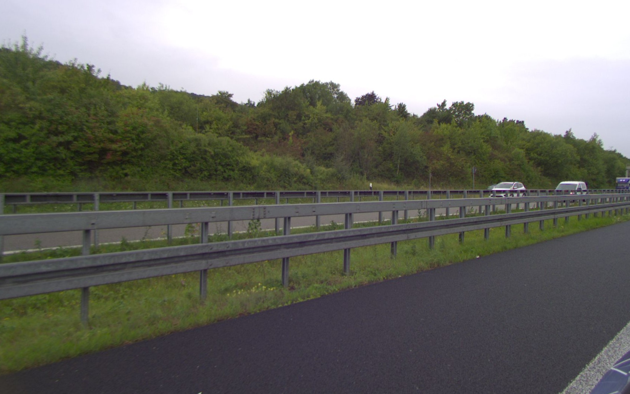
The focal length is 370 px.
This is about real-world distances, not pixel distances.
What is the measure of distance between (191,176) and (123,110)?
5174mm

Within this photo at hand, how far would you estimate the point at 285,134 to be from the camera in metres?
55.4

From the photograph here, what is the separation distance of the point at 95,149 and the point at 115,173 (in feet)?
5.09

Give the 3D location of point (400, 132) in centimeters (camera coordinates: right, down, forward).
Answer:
(1284, -926, 5565)

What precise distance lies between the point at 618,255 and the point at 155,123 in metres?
21.0

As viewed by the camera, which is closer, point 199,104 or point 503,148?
point 199,104

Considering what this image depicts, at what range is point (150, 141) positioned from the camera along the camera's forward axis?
20.5 metres

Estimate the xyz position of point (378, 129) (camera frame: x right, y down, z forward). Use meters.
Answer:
(10.95, -11.09, 63.44)

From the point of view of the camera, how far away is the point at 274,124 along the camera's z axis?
193 feet

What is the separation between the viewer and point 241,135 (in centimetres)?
5466

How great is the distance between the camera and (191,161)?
22000mm

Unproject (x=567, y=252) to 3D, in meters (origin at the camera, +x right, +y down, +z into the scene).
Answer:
(5.68, 1.19, 8.34)

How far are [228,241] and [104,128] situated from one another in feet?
46.7

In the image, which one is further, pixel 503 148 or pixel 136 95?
pixel 503 148

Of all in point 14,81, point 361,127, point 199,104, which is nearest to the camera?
point 14,81

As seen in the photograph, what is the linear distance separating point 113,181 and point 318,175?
1342 centimetres

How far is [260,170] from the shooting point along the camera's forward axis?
2450 cm

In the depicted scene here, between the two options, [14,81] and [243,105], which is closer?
[14,81]

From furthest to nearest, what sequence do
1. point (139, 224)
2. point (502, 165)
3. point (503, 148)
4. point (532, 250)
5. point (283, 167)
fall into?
1. point (503, 148)
2. point (502, 165)
3. point (283, 167)
4. point (532, 250)
5. point (139, 224)

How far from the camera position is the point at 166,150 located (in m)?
21.1

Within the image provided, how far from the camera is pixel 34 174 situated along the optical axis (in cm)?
1744

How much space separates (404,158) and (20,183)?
4773 cm

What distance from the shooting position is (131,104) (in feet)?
64.9
